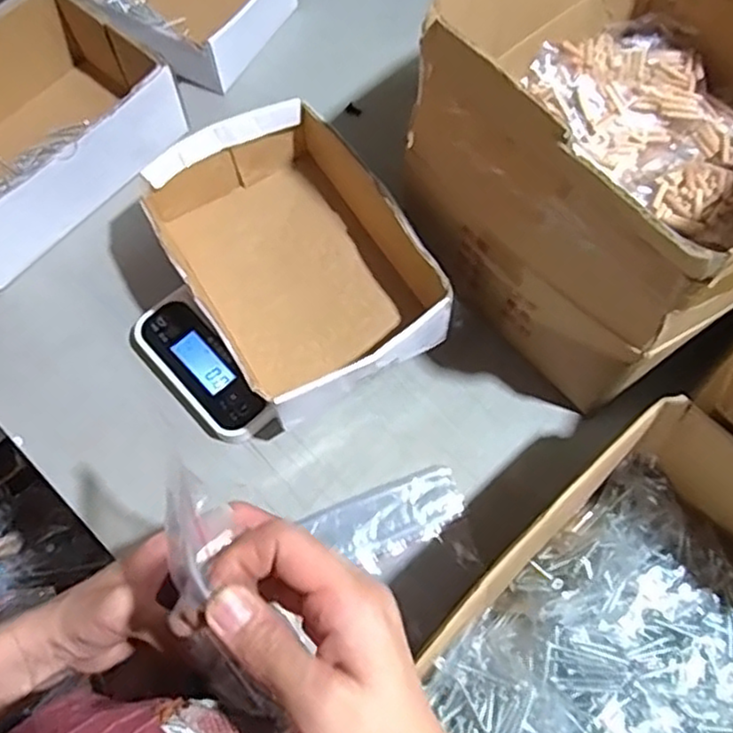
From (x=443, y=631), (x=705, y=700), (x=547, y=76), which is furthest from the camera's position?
(x=547, y=76)

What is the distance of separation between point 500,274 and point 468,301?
5.6 cm

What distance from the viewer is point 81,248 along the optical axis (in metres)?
0.654

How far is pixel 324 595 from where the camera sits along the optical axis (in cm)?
27.6

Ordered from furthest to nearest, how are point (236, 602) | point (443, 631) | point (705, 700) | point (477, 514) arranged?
point (477, 514) → point (705, 700) → point (443, 631) → point (236, 602)

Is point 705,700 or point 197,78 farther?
point 197,78

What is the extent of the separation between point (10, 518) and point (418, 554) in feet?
2.038

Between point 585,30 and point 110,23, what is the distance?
0.443 meters

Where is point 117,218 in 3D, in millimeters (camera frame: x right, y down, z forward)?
(-242, -144, 659)

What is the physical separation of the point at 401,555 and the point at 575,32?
48.5 cm

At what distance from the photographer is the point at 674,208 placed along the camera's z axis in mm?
571

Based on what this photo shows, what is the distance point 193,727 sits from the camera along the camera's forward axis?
311 mm

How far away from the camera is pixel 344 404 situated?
1.921ft

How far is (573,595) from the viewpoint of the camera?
0.462m

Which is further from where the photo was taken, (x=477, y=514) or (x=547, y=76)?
(x=547, y=76)

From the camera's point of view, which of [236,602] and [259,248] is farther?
[259,248]

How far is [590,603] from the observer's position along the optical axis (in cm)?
46.0

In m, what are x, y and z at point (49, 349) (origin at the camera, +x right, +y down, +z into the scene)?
(-0.291, -0.016, 0.622)

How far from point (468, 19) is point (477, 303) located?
217 millimetres

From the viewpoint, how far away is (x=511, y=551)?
0.415 m

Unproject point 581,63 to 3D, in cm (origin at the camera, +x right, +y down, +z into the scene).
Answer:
(19.5, -27.5, 61.5)

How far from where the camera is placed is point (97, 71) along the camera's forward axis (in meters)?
0.747

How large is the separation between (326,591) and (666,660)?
30.4 centimetres
